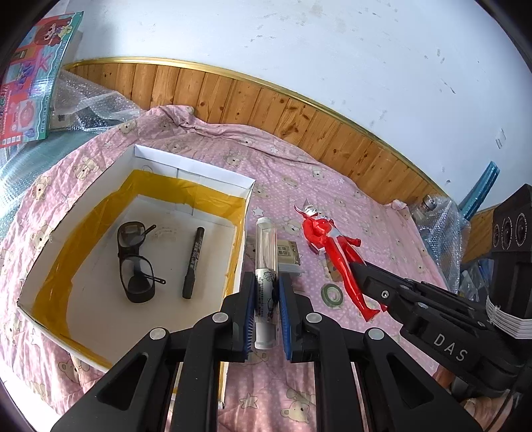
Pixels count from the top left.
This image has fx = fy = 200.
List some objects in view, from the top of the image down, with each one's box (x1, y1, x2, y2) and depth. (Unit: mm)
black sunglasses: [117, 221, 166, 303], 251 mm
black marker pen: [182, 227, 204, 299], 286 mm
green tape roll: [321, 283, 343, 308], 375 mm

